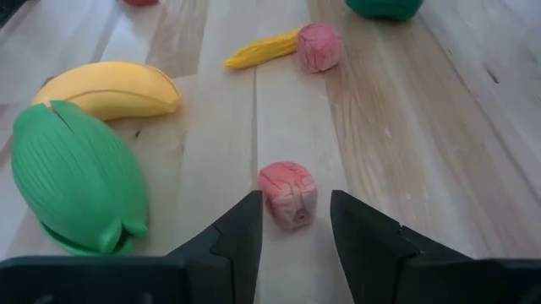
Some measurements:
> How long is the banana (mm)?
82 millimetres
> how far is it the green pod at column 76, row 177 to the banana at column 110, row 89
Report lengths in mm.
69 millimetres
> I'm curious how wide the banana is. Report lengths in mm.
34 millimetres
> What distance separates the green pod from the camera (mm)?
113 millimetres
